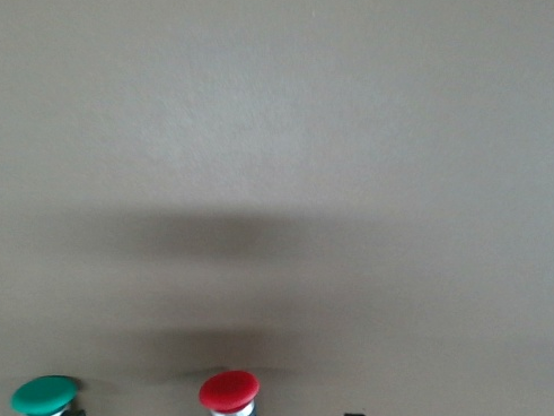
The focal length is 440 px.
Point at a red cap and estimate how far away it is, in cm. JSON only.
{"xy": [228, 392], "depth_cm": 27.3}
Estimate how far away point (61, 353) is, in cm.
29.6
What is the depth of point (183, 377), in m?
0.302
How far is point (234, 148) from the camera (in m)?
0.272
